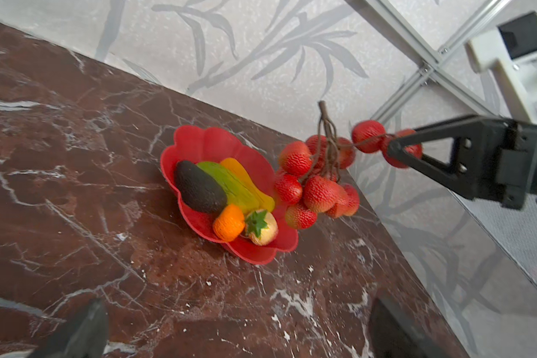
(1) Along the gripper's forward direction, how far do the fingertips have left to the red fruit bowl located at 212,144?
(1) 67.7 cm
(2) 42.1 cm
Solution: 2
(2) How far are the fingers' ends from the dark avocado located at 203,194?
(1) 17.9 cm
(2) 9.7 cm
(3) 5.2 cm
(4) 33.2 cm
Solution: 4
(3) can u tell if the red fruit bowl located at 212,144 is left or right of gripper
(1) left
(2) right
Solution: 1
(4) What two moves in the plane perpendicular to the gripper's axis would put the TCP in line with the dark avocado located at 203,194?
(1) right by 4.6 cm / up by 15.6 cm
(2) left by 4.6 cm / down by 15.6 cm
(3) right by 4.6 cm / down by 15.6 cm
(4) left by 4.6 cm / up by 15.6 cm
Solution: 2
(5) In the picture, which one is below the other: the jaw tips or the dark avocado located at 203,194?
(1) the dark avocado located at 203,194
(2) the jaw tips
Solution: 2
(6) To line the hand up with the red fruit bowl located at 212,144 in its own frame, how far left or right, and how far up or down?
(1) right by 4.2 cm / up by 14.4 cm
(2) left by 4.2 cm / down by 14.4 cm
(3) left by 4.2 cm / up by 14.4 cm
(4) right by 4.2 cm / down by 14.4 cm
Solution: 2
